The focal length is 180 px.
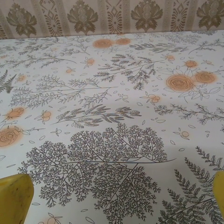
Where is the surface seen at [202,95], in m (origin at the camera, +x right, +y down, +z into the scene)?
(0.124, -0.023, 0.244)

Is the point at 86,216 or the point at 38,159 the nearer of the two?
the point at 86,216

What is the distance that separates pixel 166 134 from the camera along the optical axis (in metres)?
0.206

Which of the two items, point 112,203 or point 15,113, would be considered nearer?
point 112,203

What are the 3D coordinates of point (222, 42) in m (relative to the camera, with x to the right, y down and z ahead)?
(0.210, -0.132, 0.334)

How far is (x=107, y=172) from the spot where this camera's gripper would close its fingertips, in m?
0.093

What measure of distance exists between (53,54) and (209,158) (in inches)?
12.42

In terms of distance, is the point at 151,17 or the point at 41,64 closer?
the point at 41,64

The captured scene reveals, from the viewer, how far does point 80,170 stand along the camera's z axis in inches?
7.34

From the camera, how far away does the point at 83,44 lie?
371 mm

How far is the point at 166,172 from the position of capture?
0.576ft

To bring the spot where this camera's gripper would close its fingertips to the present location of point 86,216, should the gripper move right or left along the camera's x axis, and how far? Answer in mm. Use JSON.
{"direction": "left", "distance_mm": 28}

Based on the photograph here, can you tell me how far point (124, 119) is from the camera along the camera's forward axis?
226 millimetres

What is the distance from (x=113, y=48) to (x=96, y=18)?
0.367 feet

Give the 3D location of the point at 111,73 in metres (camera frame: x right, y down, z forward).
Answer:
(-0.001, -0.062, 0.295)

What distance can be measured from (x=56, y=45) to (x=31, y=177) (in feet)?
0.917

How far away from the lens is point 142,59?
1.036 feet

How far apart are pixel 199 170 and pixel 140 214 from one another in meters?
0.071

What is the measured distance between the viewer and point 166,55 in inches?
12.51

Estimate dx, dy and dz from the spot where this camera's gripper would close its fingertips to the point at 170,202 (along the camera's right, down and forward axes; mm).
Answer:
(46, 44, 64)

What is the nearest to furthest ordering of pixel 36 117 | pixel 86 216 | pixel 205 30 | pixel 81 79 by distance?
pixel 86 216, pixel 36 117, pixel 81 79, pixel 205 30

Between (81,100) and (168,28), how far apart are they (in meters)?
0.291

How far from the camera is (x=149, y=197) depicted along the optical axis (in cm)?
16.1

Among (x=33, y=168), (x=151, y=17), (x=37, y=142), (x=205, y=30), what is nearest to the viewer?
(x=33, y=168)

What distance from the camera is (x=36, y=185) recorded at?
180 mm

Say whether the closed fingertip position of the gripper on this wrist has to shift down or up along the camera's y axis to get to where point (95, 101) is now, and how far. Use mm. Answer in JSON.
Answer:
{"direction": "up", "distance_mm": 50}

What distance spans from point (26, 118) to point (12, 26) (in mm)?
308
